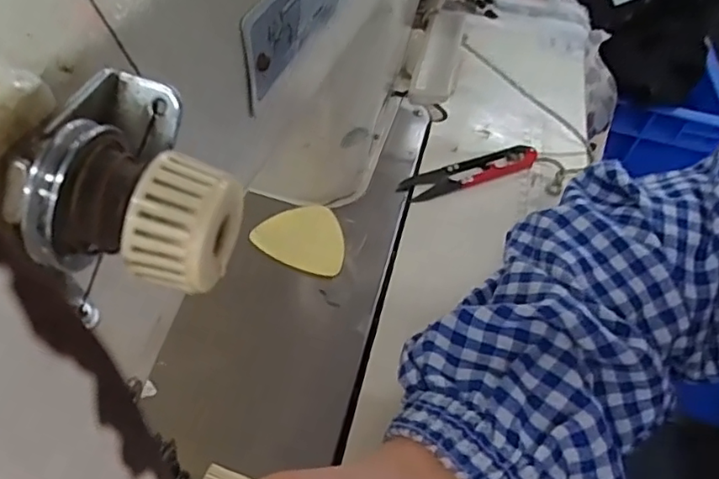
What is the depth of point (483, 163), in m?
0.41
